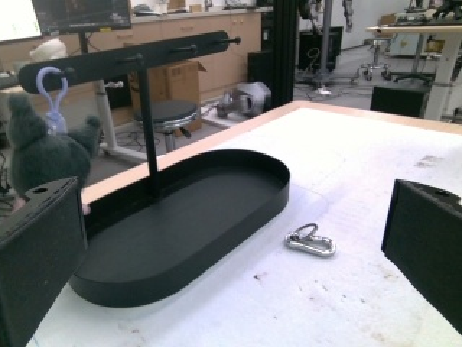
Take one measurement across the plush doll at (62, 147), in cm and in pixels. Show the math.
Real span ~ 7.1 cm
Edges: (11, 143), (95, 151)
Span in the image = sqrt((95 - 11)**2 + (151 - 143)**2) = 84 px
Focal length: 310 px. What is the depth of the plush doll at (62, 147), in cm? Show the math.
Depth = focal length * real span / span in the image = 310 * 7.1 / 84 = 26.2 cm
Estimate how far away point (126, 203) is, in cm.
39.6
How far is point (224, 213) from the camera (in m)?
0.378
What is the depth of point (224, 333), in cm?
24.1
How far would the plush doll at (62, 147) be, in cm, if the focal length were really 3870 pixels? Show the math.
Depth = focal length * real span / span in the image = 3870 * 7.1 / 84 = 327.1 cm
